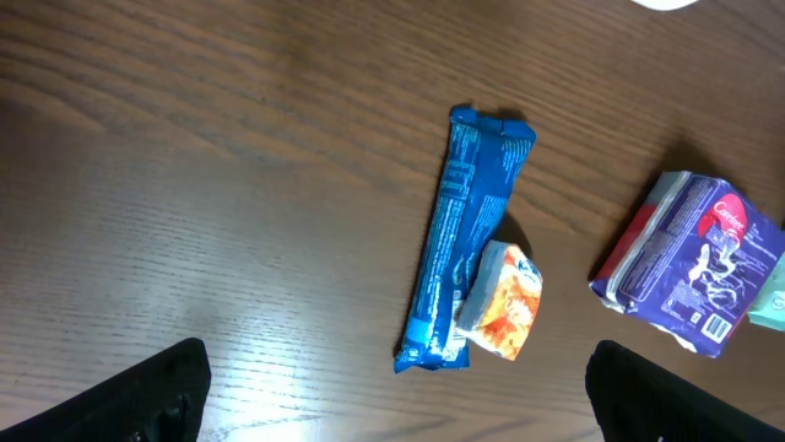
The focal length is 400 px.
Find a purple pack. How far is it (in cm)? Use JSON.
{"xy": [688, 268], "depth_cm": 30.3}
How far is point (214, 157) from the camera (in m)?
0.25
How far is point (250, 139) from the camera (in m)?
0.25
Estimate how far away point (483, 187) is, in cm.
27.0
